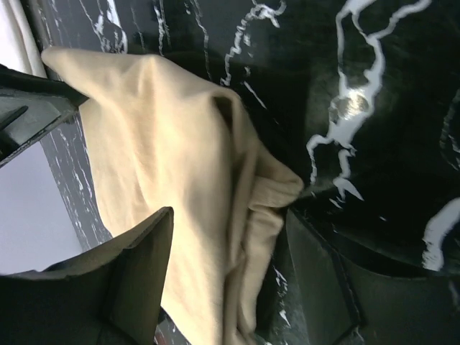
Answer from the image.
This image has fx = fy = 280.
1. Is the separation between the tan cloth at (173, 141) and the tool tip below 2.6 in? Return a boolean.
true
